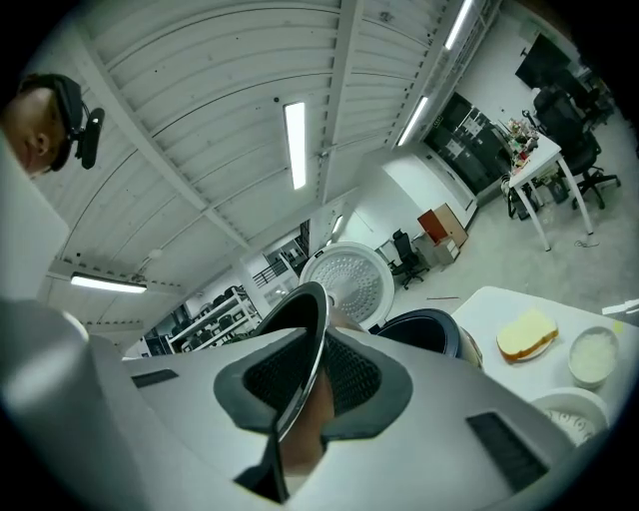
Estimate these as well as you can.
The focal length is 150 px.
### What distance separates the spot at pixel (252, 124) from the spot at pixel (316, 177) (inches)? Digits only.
67.5

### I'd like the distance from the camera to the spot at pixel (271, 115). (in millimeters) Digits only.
1299

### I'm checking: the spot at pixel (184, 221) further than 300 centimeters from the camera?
no

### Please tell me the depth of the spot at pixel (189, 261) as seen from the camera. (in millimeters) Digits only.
2402

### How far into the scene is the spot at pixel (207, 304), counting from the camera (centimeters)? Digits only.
253.6

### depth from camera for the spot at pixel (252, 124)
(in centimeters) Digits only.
127.3

